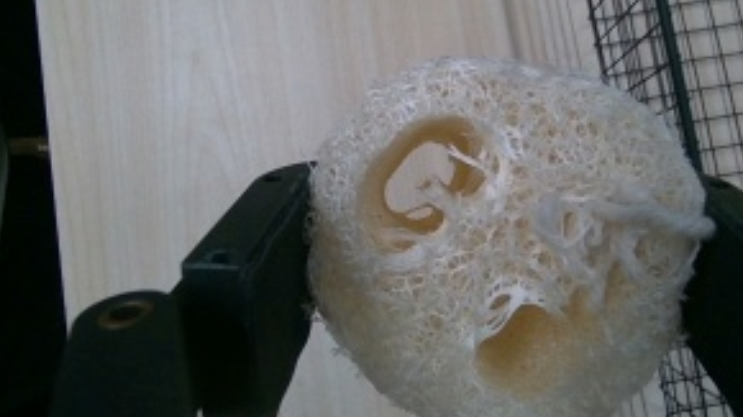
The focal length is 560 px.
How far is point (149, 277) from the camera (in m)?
0.238
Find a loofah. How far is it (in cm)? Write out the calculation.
Location: (498, 280)
Edges: (314, 206), (681, 290)
Size in the image = sqrt((681 - 314)^2 + (290 - 206)^2) = 376 px
True size: about 5.2 cm
Distance from the camera = focal length * true size / size in the image = 560 * 5.2 / 376 = 7.7 cm
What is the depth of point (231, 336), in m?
0.067
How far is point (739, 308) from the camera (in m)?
0.072
